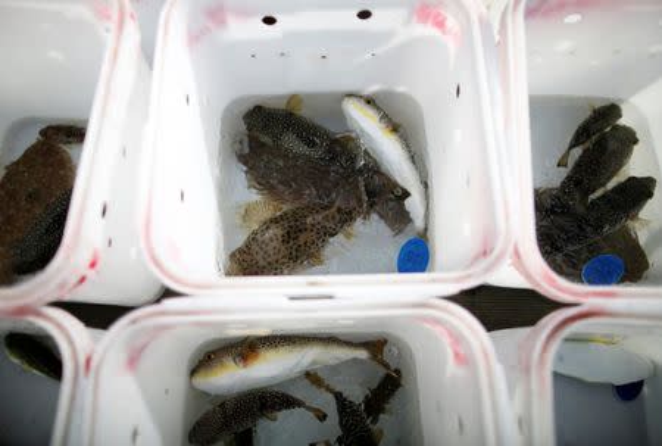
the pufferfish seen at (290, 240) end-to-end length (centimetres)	18.0
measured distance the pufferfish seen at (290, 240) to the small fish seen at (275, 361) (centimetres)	15.3
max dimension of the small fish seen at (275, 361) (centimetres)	22.9
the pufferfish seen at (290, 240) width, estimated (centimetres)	7.3
